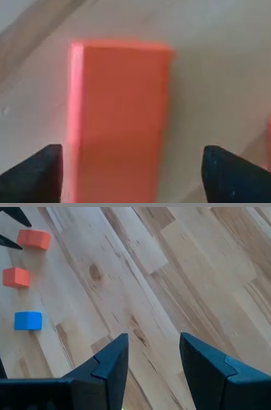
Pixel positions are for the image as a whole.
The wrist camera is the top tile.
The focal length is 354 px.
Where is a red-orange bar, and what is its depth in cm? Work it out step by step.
Pixel: (115, 130)
Endpoints: (67, 130), (163, 134)
Apparent span = √((163 − 67)² + (134 − 130)²) = 96 px
True span ≈ 3.2 cm
Distance = focal length × true span / apparent span = 354 × 3.2 / 96 = 11.8 cm
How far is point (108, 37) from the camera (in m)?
0.118
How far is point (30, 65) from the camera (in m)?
0.117
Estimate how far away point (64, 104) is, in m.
0.122
